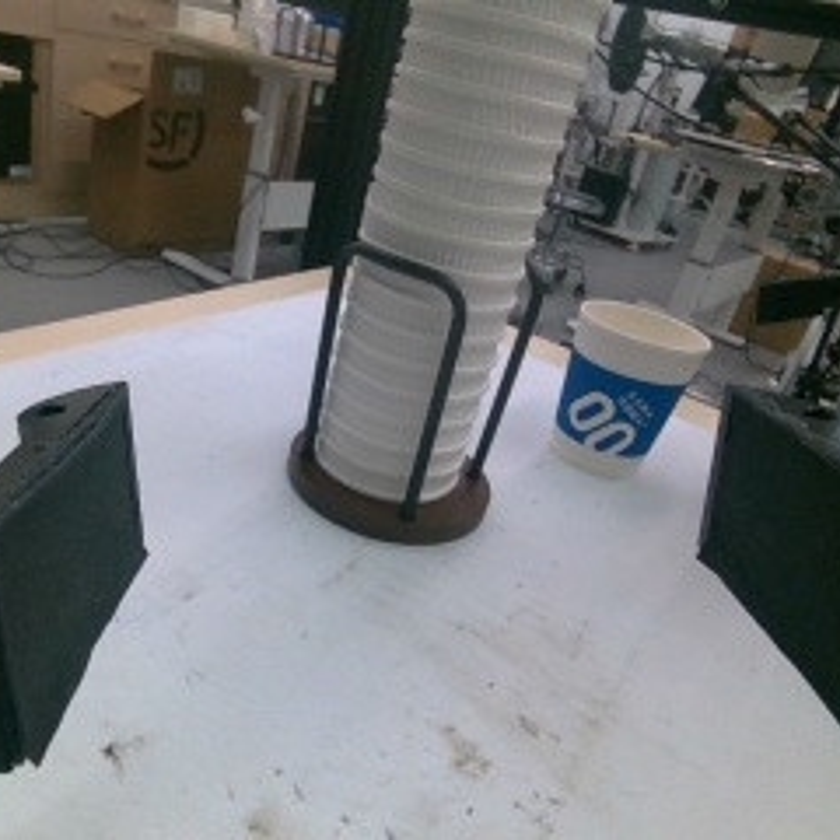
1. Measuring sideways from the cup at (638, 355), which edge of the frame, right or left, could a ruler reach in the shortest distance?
right
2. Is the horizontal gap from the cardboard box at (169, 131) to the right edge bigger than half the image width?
yes
